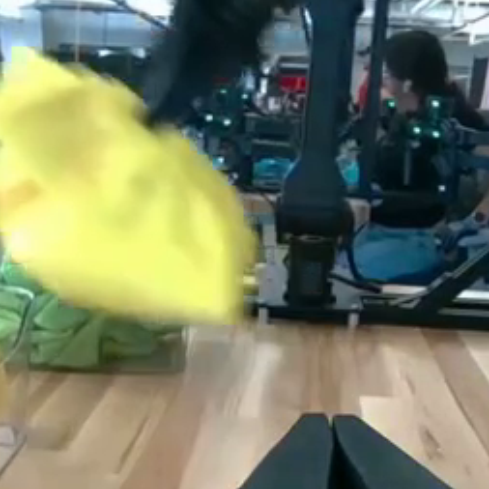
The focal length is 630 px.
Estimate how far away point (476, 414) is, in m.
0.55
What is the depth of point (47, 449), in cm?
46.0
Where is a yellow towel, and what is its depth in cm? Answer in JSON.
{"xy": [116, 209], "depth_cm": 36.5}
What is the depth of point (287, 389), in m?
0.58
